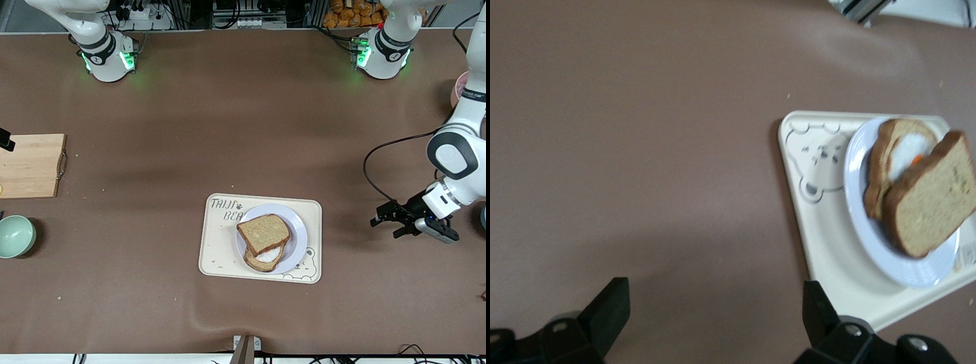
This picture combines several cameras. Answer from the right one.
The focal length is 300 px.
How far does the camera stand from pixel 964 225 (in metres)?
0.478

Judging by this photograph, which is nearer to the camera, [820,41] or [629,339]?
[629,339]

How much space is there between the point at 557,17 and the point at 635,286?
253 mm

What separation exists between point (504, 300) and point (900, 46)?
0.661 metres

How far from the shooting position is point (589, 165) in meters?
0.251

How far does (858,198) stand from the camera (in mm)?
364

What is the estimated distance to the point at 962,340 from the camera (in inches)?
15.94

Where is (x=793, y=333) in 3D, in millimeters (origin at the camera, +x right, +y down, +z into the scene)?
(61, 153, 293)

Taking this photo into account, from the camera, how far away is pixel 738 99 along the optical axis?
1.113 feet

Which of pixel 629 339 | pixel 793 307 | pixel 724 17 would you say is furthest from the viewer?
pixel 724 17

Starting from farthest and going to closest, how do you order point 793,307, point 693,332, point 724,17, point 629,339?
point 724,17, point 793,307, point 693,332, point 629,339

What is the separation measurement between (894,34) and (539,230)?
2.055 ft

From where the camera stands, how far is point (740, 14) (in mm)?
377

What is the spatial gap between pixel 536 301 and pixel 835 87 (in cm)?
42.2

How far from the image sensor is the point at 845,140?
0.404 meters

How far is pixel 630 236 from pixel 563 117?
0.117 meters

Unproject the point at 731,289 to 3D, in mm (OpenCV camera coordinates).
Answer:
(-1, 101, 277)

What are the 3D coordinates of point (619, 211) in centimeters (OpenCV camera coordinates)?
(-9.7, 2.5, 25.2)

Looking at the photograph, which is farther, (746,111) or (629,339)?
(746,111)

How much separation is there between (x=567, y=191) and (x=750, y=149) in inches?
7.18

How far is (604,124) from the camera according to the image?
0.870 ft

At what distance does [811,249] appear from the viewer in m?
0.328

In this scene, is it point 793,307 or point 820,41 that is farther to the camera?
point 820,41
